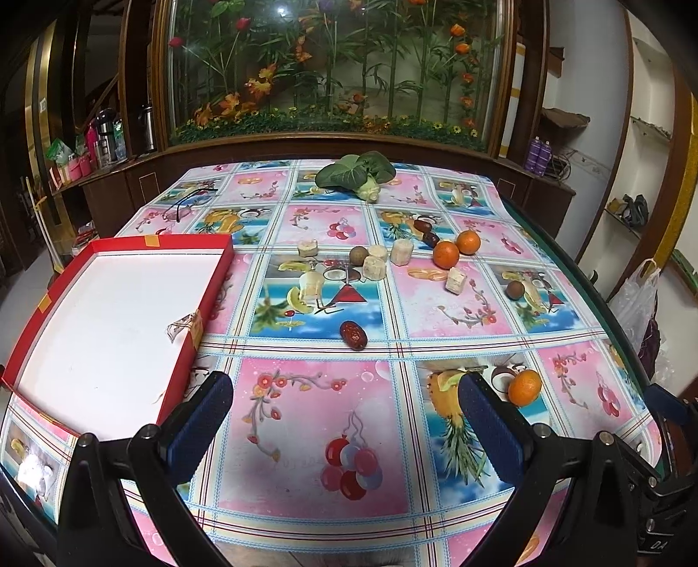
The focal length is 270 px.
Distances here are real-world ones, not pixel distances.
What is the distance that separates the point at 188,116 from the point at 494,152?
163.0 cm

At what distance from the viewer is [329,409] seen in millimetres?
182

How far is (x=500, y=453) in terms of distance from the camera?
0.213 ft

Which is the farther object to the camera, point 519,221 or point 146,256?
point 519,221

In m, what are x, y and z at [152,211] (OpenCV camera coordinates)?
(-0.360, -0.156, 0.391)

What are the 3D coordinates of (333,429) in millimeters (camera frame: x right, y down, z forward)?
(-9, 93, 170)

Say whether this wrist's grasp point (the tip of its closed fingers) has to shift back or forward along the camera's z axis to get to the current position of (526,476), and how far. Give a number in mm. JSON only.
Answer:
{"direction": "back", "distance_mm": 85}

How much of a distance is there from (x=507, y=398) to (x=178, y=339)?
275 mm

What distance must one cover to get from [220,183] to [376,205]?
1.086 ft

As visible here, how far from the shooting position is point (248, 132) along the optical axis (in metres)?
1.08

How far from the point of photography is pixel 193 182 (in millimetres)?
499

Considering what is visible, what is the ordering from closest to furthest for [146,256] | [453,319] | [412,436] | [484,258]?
1. [412,436]
2. [453,319]
3. [146,256]
4. [484,258]

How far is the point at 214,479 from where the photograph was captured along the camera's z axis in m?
0.13

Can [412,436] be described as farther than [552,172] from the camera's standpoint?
No

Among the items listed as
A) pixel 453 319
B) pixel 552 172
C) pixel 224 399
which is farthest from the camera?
pixel 552 172

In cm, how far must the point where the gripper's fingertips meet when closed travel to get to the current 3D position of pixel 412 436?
8.8

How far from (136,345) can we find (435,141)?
1.42 meters

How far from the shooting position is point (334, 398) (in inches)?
7.40

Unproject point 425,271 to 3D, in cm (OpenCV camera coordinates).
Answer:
(9.5, -2.8, 31.0)

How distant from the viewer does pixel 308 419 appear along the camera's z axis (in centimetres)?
17.4

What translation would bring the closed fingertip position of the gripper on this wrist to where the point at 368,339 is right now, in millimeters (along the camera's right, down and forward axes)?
(20, 4, 101)

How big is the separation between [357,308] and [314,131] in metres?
1.18

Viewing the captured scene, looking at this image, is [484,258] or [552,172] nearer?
[484,258]

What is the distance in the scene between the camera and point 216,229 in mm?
360

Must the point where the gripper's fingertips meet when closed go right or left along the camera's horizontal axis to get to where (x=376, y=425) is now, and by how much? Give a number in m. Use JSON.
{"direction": "right", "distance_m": 0.022}

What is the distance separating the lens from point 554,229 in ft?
4.15

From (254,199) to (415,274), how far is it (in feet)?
1.03
